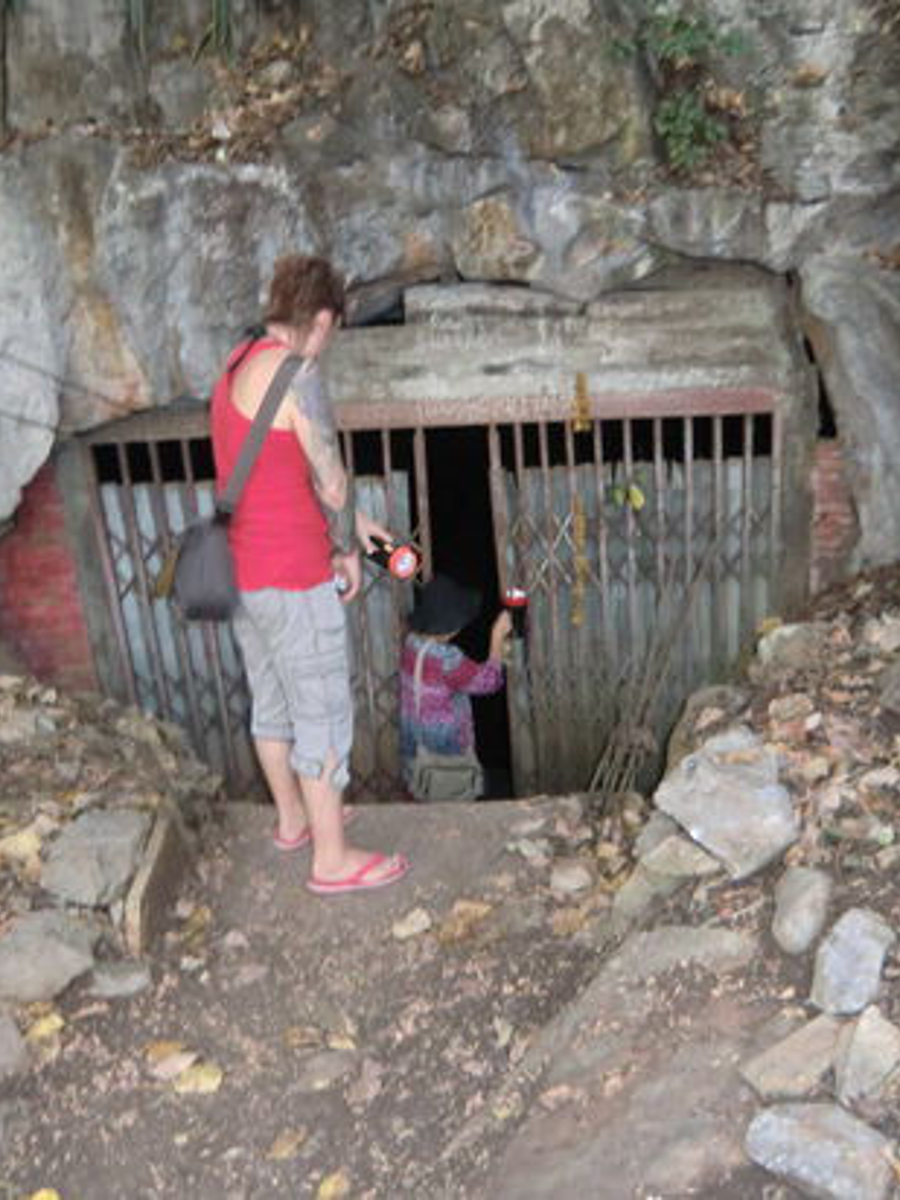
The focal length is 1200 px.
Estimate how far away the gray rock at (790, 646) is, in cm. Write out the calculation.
Edges: (757, 645), (825, 645)
True span ≈ 28.8 cm
Span in the image = 825 - 757 = 68 px
Depth = focal length · true span / span in the image = 1200 · 28.8 / 68 = 508.2 cm
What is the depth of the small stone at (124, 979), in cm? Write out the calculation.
Edges: (87, 983), (152, 975)
True span ≈ 21.0 cm
Span in the image = √((152 - 87)² + (983 - 975)²) = 65 px
Depth = focal length · true span / span in the image = 1200 · 21.0 / 65 = 387.7 cm
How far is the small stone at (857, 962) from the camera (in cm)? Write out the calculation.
Edges: (865, 908), (834, 1015)
True span ≈ 28.8 cm
Span in the image = √((865 - 834)² + (1015 - 908)²) = 111 px
Depth = focal length · true span / span in the image = 1200 · 28.8 / 111 = 311.4 cm
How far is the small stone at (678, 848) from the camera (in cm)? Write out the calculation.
Edges: (650, 816), (717, 874)
True span ≈ 28.8 cm
Span in the image = √((717 - 650)² + (874 - 816)²) = 89 px
Depth = focal length · true span / span in the image = 1200 · 28.8 / 89 = 388.3 cm
